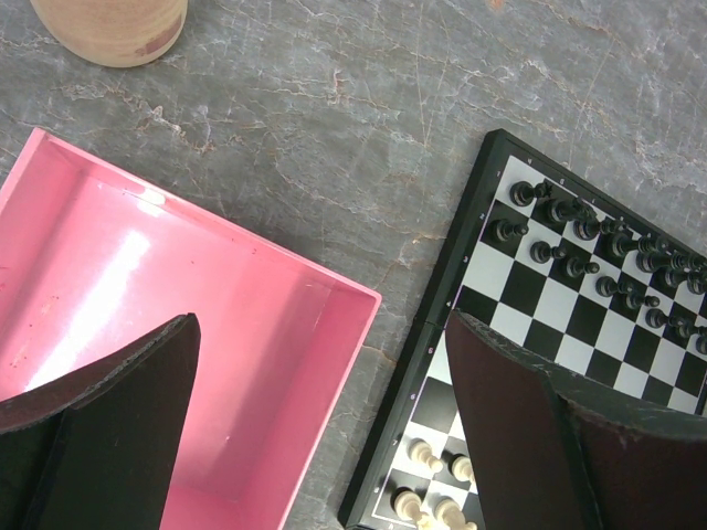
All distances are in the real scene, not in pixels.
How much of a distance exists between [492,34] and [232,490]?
35.1 cm

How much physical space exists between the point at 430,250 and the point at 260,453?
0.171 metres

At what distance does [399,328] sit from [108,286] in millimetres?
181

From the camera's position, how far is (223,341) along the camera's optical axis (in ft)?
0.912

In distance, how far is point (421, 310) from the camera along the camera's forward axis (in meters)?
0.323

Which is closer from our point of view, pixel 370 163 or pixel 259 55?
pixel 259 55

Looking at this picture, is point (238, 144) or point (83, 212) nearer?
point (83, 212)

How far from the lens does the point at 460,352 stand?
13.7cm

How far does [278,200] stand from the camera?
291mm

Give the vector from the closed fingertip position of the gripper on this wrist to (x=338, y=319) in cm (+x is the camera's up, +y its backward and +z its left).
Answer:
(-1.2, -11.8, -0.1)

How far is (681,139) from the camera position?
0.416 m

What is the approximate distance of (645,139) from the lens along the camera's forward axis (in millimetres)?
401

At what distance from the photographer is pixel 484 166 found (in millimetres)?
329

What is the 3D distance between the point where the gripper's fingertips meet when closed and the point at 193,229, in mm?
150

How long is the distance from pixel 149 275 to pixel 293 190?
98 millimetres

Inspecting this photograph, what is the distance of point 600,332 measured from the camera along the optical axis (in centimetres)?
36.6

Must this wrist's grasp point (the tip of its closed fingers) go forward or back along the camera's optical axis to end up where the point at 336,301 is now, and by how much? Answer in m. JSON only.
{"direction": "forward", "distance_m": 0.135}

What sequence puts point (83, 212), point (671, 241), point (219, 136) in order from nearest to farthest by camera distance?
point (83, 212) → point (219, 136) → point (671, 241)

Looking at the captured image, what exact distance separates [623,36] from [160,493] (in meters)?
0.449

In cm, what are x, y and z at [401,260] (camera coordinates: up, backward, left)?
(0.3, -32.2, -3.1)

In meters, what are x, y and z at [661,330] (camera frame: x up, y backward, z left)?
(-0.052, -0.390, -0.244)

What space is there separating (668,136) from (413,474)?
1.136ft

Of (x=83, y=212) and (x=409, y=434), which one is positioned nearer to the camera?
(x=83, y=212)

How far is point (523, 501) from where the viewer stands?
9.8 cm

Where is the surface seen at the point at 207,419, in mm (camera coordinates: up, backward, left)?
(-91, -276, 87)

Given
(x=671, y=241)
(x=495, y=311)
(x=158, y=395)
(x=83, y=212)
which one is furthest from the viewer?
(x=671, y=241)

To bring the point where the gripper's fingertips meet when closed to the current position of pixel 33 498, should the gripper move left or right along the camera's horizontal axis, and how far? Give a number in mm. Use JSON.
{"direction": "left", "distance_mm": 32}
